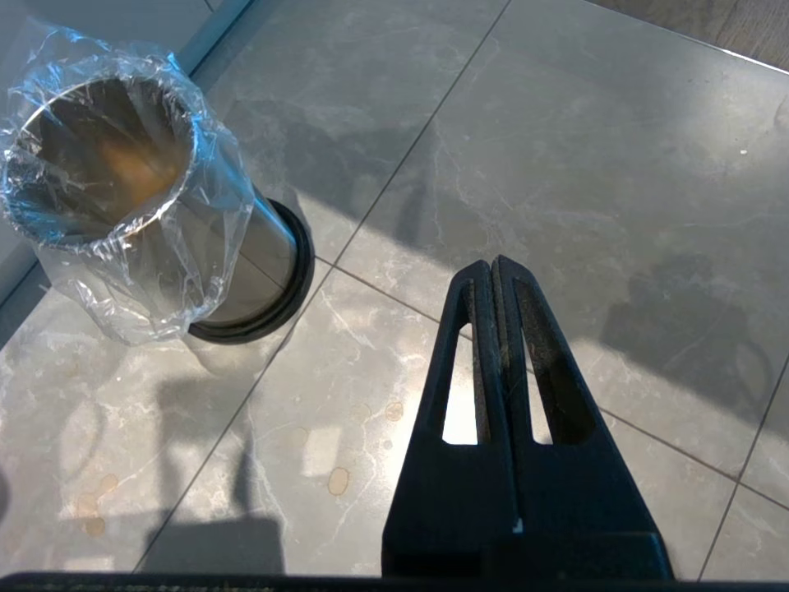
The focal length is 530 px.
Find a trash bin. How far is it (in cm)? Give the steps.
Pixel: (168, 247)
Opposite edges: (51, 277), (232, 136)
Span in the image = √((232 − 51)² + (277 − 136)²) = 229 px
Real span ≈ 21.9 cm
Distance = focal length × real span / span in the image = 530 × 21.9 / 229 = 50.7 cm
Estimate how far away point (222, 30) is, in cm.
86.1
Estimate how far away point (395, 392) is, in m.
0.703
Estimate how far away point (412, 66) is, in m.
0.857
